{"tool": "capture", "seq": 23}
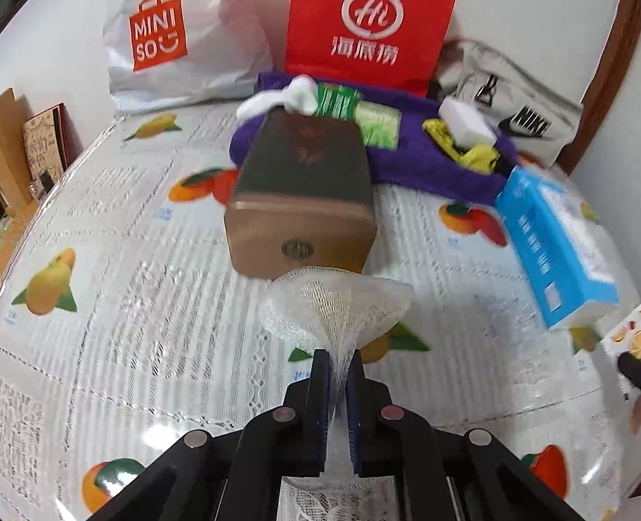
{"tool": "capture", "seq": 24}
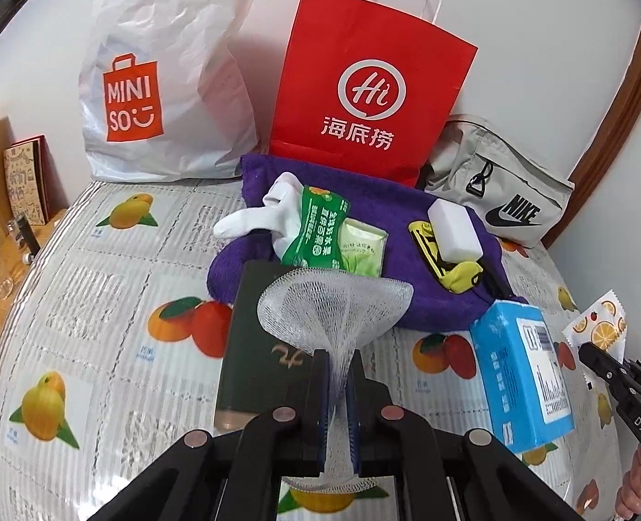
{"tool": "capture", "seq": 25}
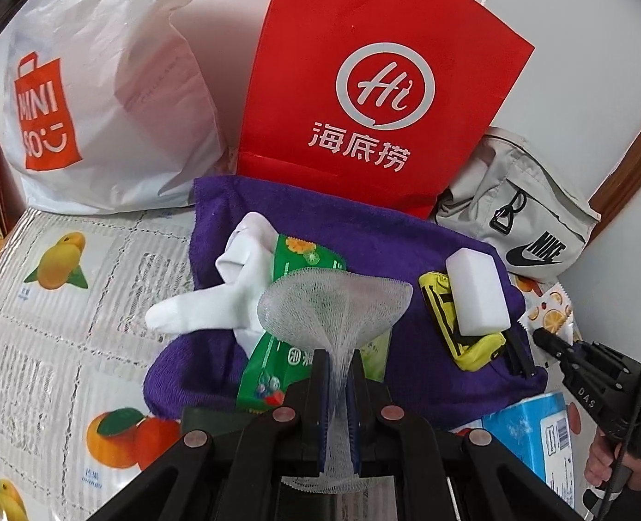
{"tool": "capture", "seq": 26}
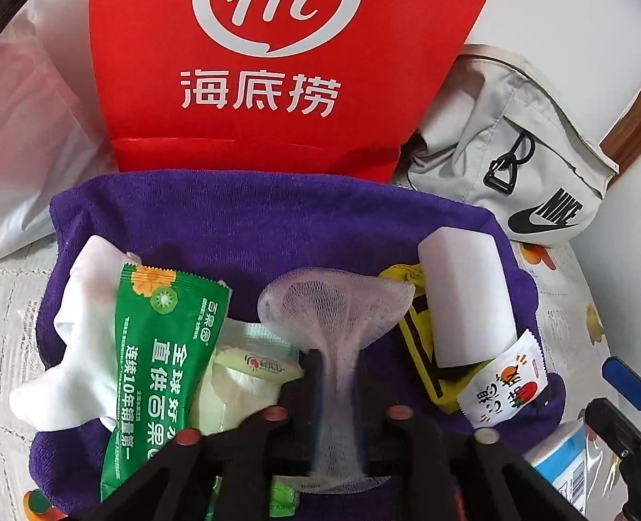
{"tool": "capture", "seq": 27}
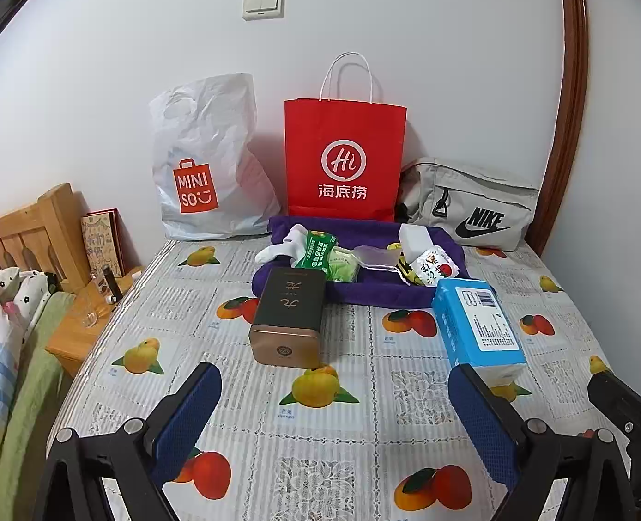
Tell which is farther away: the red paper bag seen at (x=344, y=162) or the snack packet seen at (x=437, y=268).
the red paper bag
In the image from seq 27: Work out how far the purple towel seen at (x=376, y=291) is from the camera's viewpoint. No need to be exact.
16 inches
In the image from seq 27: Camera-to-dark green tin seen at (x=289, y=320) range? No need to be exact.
12 inches
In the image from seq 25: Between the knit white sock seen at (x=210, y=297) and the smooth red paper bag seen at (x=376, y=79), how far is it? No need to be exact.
8 inches
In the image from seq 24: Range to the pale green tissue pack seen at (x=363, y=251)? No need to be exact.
10 inches
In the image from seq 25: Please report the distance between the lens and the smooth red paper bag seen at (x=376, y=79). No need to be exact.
8 inches
